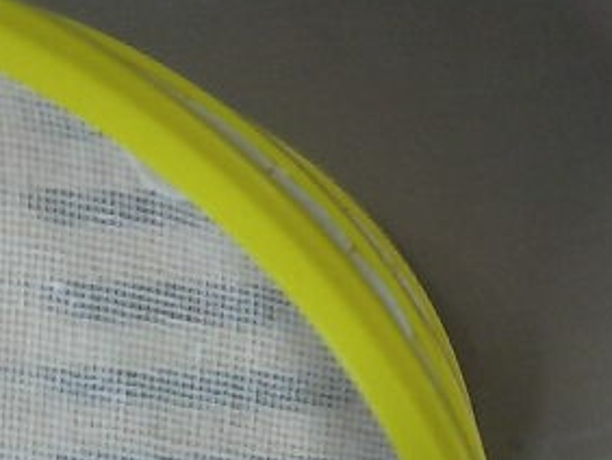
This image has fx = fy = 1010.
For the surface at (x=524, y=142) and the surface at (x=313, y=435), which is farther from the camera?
surface at (x=524, y=142)

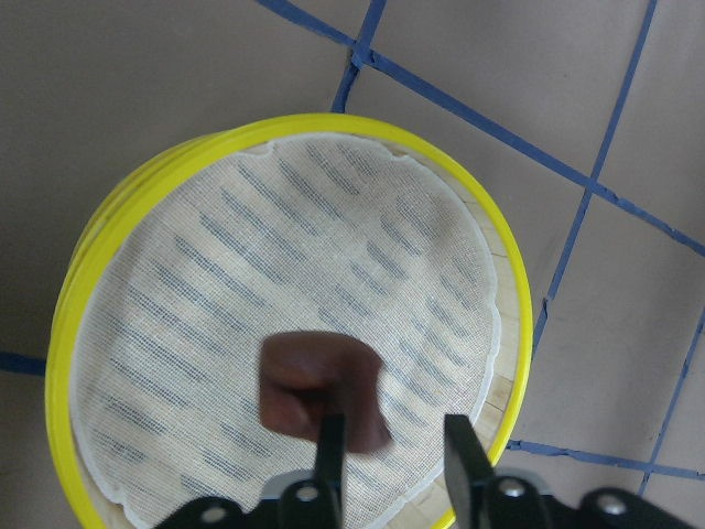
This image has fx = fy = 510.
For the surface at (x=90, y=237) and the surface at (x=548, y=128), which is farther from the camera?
surface at (x=548, y=128)

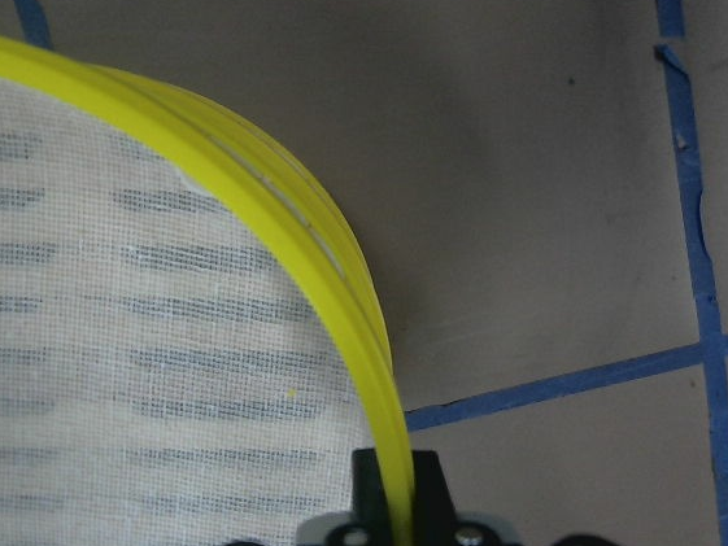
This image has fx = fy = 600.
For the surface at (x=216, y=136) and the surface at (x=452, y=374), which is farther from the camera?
surface at (x=452, y=374)

